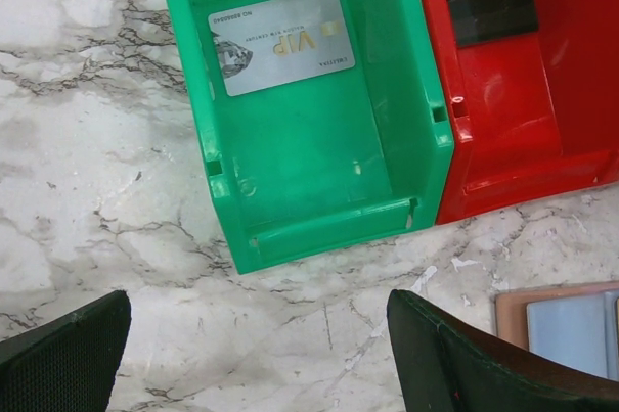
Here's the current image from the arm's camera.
Straight-line range from the fingertips to the green bin at (325, 136): 7 inches.
Counting only the direction the gripper points, the silver VIP card at (280, 39) is ahead of the jaw tips by 8 inches.
